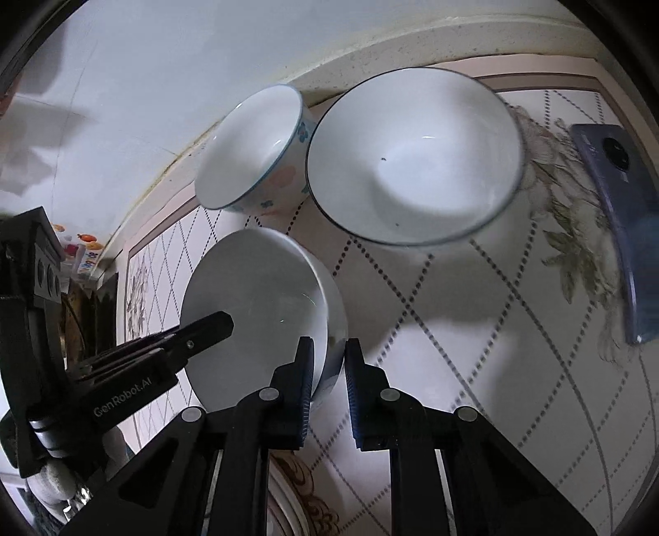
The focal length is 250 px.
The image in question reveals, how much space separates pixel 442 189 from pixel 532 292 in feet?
0.299

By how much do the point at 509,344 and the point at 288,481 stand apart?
0.205 meters

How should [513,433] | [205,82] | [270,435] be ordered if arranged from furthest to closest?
[205,82]
[513,433]
[270,435]

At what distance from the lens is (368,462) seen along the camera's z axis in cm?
15.0

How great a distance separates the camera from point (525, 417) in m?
0.105

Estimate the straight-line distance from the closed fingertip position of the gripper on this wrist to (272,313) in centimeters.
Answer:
6.7

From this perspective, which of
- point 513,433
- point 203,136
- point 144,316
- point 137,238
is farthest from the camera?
point 137,238

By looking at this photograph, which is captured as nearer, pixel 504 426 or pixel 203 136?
pixel 504 426

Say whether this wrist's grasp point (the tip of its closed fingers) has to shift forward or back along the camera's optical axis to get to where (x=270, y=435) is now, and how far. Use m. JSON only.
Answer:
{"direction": "back", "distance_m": 0.067}

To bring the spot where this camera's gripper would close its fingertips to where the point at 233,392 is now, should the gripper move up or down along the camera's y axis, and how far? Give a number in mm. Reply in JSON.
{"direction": "down", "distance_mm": 42}

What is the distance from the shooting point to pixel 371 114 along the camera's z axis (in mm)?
154

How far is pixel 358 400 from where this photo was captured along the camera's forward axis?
75 mm

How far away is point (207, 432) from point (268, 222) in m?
0.200

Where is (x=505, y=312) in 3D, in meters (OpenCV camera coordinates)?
(0.106, 0.019, 0.125)

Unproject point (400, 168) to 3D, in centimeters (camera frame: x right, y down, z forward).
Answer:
(5.3, -8.3, 17.1)

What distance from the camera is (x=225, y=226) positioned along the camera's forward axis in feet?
0.877

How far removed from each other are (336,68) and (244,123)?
10.3 cm

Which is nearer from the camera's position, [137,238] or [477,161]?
[477,161]

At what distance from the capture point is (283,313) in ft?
0.586

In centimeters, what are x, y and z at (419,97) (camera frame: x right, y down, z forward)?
(6.4, -12.9, 13.7)

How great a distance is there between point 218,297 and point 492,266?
0.624 ft

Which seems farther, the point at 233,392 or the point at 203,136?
the point at 203,136

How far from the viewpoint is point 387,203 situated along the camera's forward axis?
6.82 inches

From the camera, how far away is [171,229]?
0.352 meters

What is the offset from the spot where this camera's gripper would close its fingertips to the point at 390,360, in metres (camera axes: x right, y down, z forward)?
(0.039, 0.016, 0.028)

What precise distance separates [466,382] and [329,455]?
4.68 inches

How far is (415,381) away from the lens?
147mm
